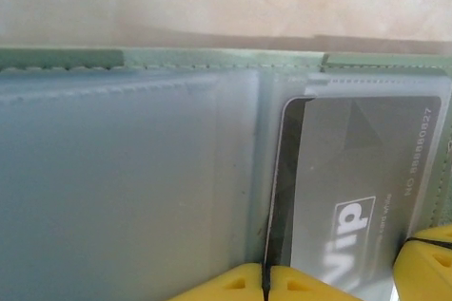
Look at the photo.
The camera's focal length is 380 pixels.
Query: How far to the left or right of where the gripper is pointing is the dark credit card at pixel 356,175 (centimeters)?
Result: Estimate: 2.3 cm to the right.
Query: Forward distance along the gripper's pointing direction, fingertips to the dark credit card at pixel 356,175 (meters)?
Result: The dark credit card at pixel 356,175: 0.017 m.
